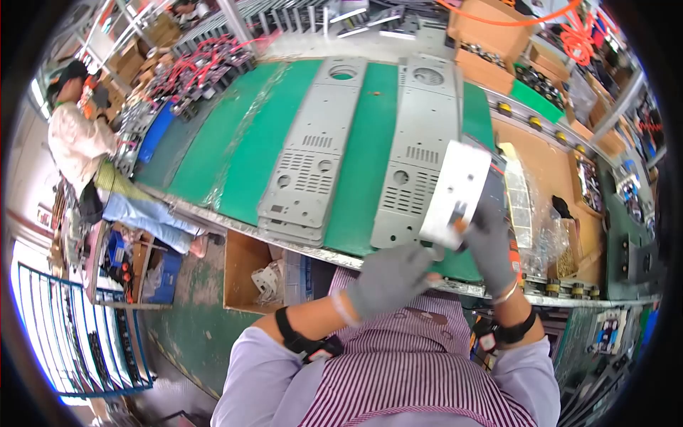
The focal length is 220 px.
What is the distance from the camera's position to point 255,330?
26.1 cm

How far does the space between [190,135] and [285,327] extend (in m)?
0.720

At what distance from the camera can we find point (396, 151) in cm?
42.4

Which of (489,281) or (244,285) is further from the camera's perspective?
(244,285)

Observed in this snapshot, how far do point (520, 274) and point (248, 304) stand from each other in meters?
1.002

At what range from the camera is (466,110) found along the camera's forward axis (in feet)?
1.620

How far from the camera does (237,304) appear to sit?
2.591 ft

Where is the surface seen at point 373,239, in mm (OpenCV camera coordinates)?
(62, 52, 391)

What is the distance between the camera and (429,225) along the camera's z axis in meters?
0.295

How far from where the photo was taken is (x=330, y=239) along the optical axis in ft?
1.441

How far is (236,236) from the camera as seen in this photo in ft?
2.843

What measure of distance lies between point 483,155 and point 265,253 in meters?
1.095

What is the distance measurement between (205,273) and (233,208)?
1081 mm

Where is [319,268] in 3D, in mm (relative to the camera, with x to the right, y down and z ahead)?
(-57, 166, 610)

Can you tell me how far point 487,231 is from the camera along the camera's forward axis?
23.3 centimetres

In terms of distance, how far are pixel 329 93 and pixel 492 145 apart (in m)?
0.467

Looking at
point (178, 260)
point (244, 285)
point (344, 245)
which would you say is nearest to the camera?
point (344, 245)

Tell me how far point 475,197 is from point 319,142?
352 mm

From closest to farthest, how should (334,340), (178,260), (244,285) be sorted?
(334,340), (244,285), (178,260)

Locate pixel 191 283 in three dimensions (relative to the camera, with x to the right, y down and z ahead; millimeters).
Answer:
(-1064, 524, 1237)

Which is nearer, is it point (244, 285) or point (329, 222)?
point (329, 222)

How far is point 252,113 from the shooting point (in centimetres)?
59.4
